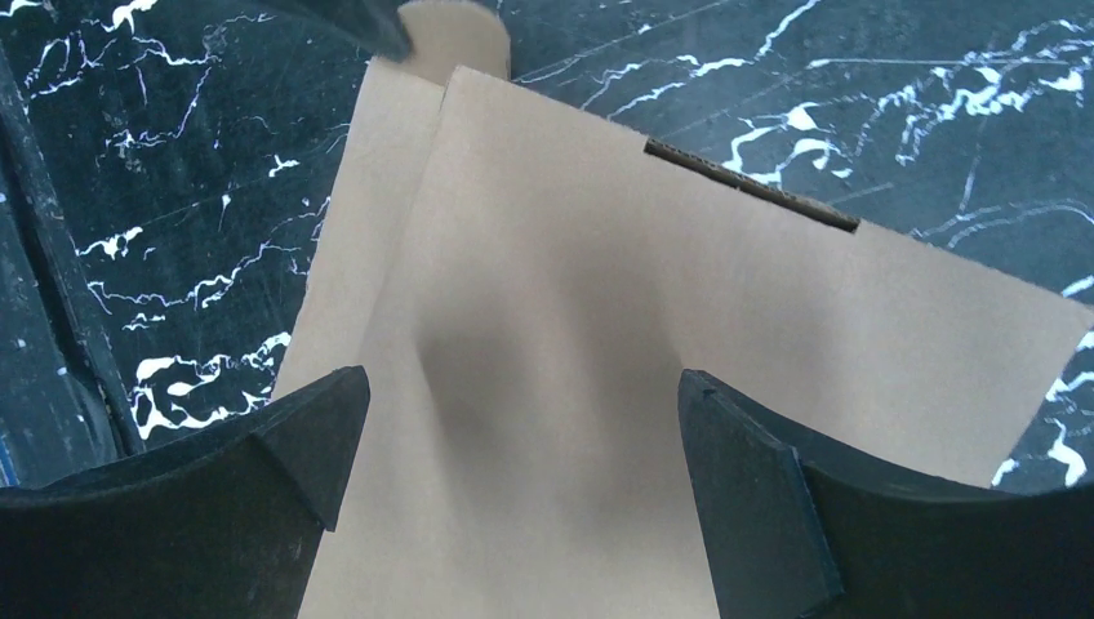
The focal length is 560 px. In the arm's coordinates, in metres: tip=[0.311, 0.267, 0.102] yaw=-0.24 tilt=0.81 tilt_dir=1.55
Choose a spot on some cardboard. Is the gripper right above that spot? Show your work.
Cardboard: pixel (572, 267)
Spot straight below the gripper: (533, 370)
Gap right in the picture ≈ 0.012 m
Gap up in the picture ≈ 0.030 m
Picture right, in the arm's axes = (cos(yaw), sin(yaw)) = (cos(-0.24), sin(-0.24)) = (0.971, -0.238)
Picture up, in the arm's axes = (-sin(yaw), cos(yaw)) = (0.238, 0.971)
Move = gap right × picture right + gap up × picture up = 0.012 × (0.971, -0.238) + 0.030 × (0.238, 0.971) = (0.019, 0.026) m
Target = tip + move = (0.311, 0.267) + (0.019, 0.026) = (0.330, 0.293) m
Distance to move = √(0.019² + 0.026²) = 0.032 m
Lined up (within 0.02 m)? 0.032 ≥ 0.02, so no
